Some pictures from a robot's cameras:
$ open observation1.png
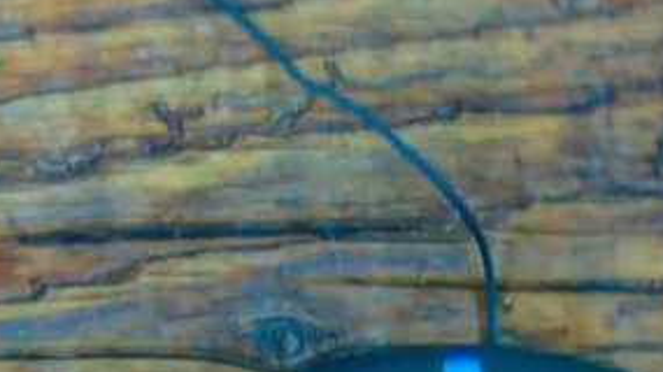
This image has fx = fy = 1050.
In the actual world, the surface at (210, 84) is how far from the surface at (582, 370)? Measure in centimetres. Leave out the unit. 19.1
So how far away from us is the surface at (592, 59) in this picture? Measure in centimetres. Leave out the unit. 43.0
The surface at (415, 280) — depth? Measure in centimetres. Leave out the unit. 44.7
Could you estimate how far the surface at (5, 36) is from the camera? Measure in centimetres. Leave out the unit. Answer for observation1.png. 44.0
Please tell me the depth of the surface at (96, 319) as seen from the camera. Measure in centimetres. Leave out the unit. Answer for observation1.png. 45.5
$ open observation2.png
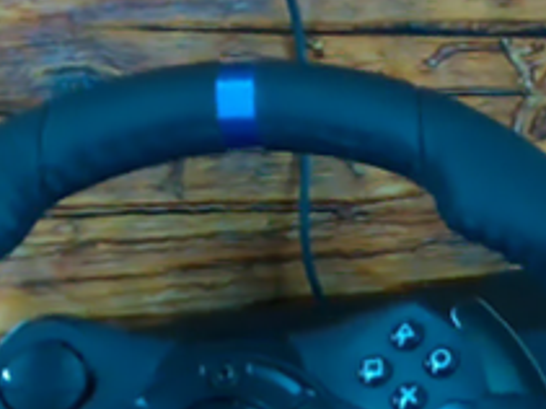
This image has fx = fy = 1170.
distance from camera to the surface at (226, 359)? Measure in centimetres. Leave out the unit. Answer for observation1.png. 45.5
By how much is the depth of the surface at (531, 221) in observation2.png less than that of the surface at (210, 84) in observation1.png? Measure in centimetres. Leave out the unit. 8.6
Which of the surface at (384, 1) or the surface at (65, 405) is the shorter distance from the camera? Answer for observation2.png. surface at (65, 405)
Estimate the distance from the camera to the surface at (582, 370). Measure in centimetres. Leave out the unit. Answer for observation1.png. 35.8
